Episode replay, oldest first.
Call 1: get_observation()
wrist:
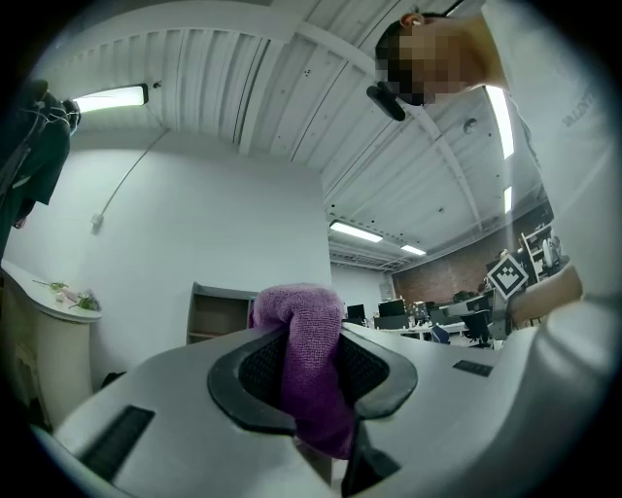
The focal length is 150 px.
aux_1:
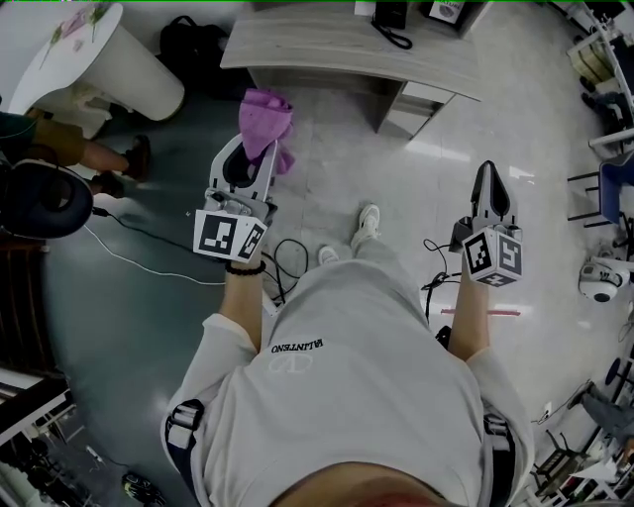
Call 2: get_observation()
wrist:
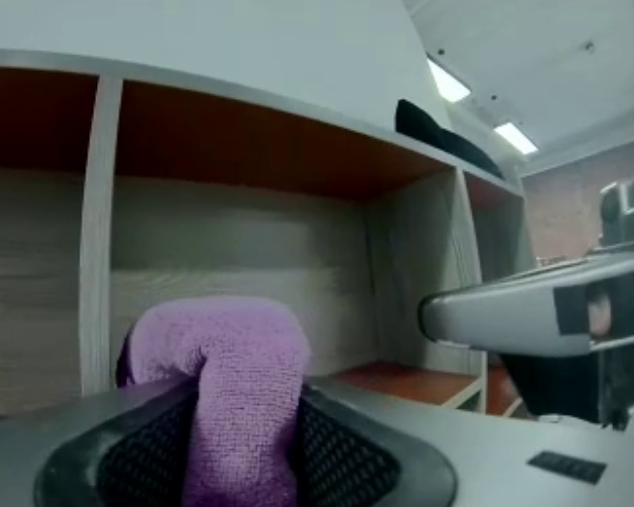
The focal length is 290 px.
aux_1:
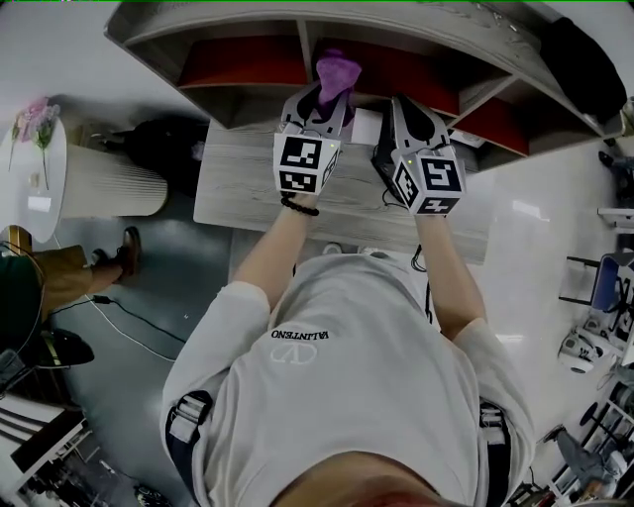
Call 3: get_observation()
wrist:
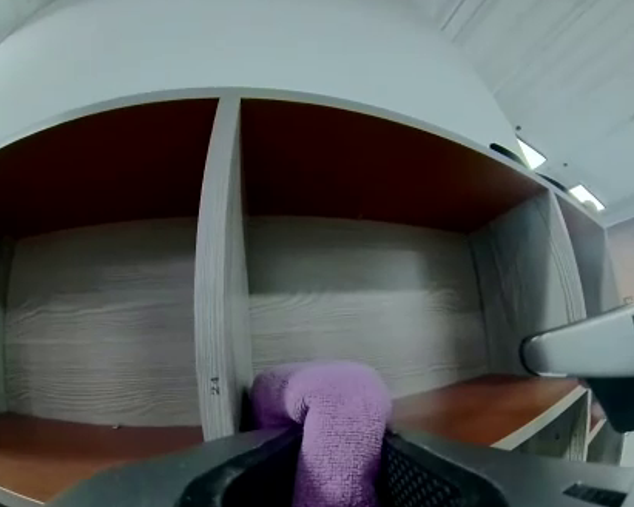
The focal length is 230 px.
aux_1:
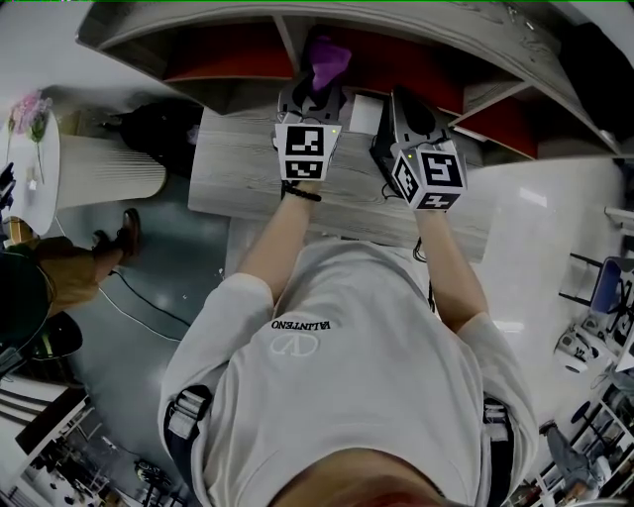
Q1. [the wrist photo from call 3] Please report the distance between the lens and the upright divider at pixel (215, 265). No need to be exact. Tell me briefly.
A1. About 0.1 metres from the camera.

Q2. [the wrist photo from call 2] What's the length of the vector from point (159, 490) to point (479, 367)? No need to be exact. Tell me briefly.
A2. Straight line: 0.3 metres.

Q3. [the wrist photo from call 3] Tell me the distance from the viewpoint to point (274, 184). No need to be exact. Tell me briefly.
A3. 0.2 metres, roughly.

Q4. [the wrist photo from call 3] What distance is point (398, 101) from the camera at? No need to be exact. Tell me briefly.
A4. 0.4 metres.

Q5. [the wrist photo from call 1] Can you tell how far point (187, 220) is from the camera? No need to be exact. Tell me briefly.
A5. Roughly 0.9 metres from the viewpoint.

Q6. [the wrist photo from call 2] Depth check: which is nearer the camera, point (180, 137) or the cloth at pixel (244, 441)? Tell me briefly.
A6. Going with the cloth at pixel (244, 441).

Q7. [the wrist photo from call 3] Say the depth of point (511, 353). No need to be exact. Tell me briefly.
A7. Estimated at 0.2 metres.

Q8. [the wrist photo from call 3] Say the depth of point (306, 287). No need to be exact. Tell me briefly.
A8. Depth: 0.2 metres.

